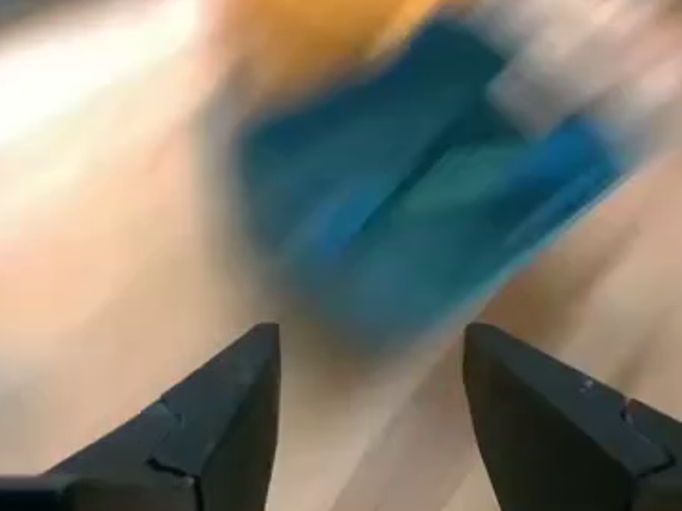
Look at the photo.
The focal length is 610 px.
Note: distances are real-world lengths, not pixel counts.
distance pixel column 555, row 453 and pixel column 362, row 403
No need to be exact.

About 22 centimetres, straight-line.

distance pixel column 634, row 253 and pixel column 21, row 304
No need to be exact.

About 35 centimetres, straight-line.

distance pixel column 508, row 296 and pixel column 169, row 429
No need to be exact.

About 30 centimetres, straight-line.

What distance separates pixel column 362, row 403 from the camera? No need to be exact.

Roughly 29 centimetres.

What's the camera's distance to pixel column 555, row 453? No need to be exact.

The depth is 8 centimetres.

